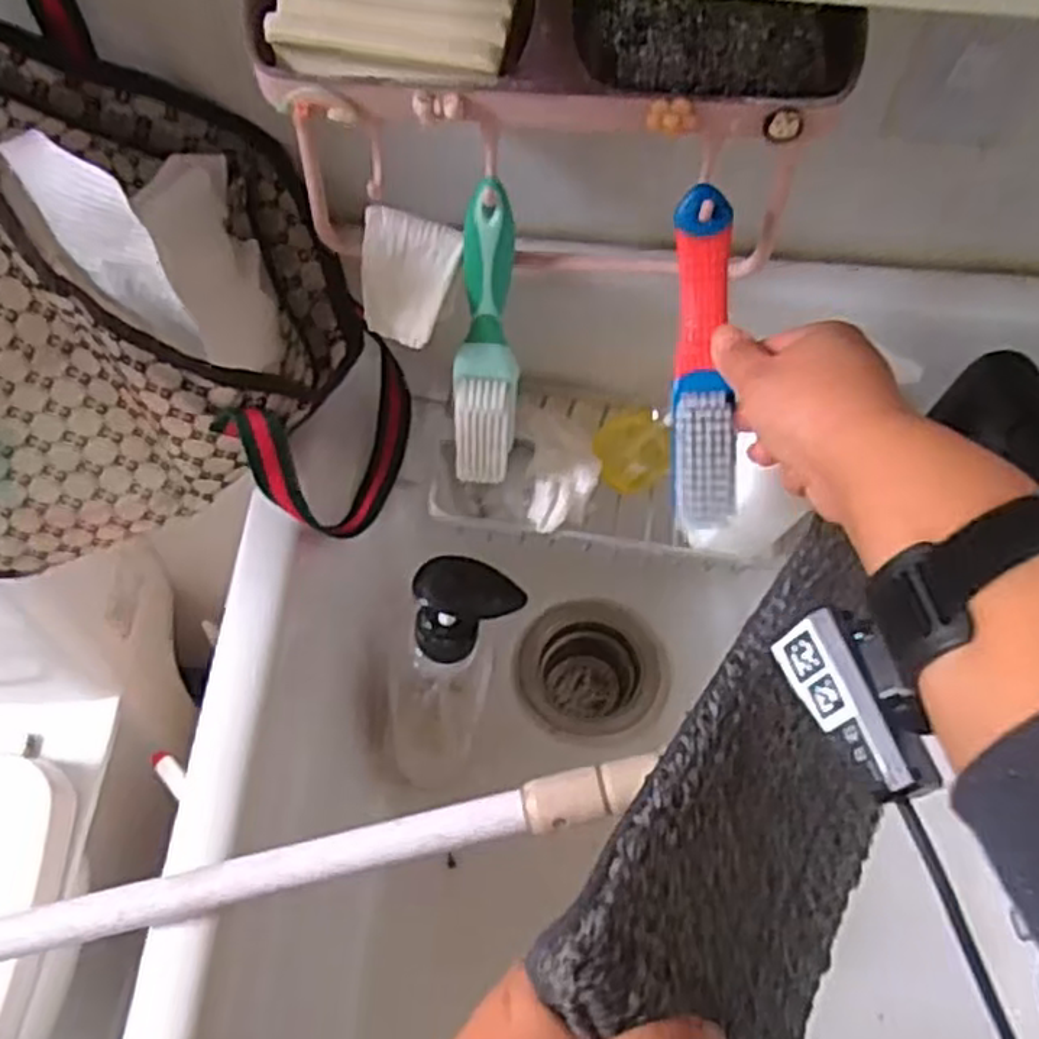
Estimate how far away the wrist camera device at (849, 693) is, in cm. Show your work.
Edges: (805, 616), (917, 795)
Real size across the view ≈ 7.4 cm
Size in the image = √((917 − 805)² + (795 − 616)²) = 211 px
Focal length ≈ 930 px
Depth = focal length × real size ÷ size in the image = 930 × 7.4 ÷ 211 = 32.6 cm
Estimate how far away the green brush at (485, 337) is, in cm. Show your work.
Edges: (485, 177), (485, 485)
Real size across the view ≈ 16.0 cm
Size in the image = 485 − 177 = 308 px
Depth = focal length × real size ÷ size in the image = 930 × 16.0 ÷ 308 = 48.3 cm
